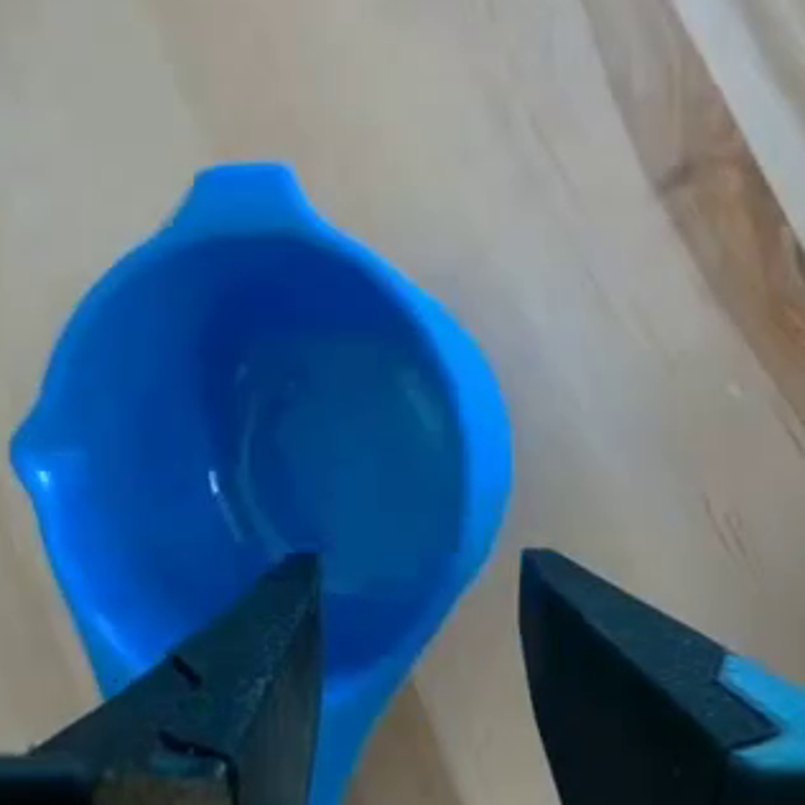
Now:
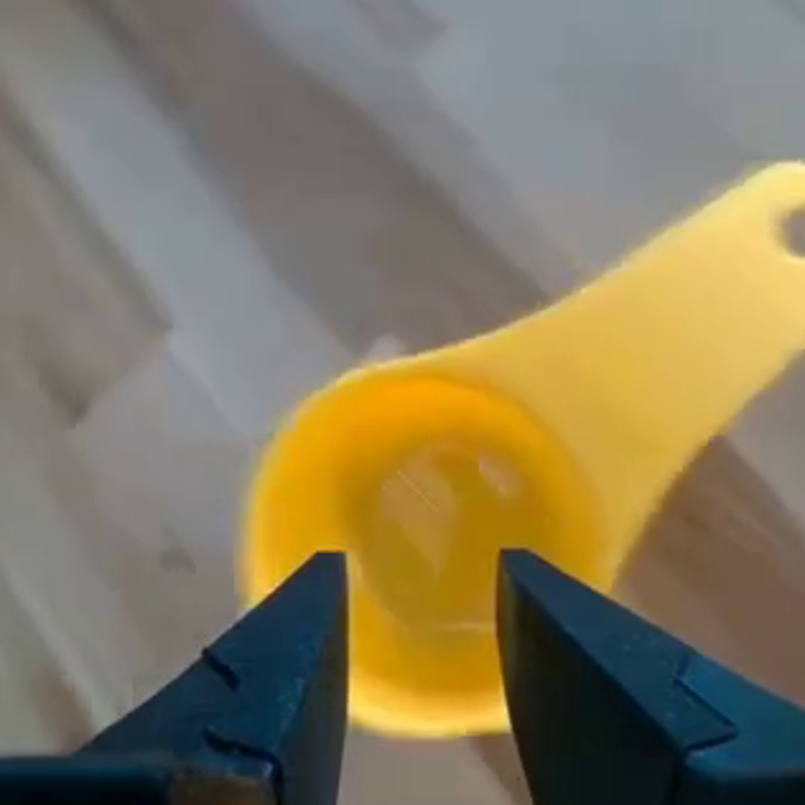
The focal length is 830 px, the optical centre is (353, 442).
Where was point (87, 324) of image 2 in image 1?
out of view
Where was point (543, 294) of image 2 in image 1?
out of view
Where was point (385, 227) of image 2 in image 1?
out of view
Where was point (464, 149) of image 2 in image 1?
out of view
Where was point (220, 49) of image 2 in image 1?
out of view
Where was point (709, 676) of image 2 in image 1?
on the gripper
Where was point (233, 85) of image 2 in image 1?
out of view
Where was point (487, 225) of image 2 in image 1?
out of view
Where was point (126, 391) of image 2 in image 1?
out of view
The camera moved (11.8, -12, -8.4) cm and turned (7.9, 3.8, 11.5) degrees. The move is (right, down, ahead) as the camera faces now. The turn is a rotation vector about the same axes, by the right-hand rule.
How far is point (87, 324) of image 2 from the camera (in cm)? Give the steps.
In image 1: out of view, so can't triangulate
Estimated depth ≈ 23.2 cm
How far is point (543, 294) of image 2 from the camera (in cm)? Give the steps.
In image 1: out of view, so can't triangulate
Estimated depth ≈ 19.0 cm
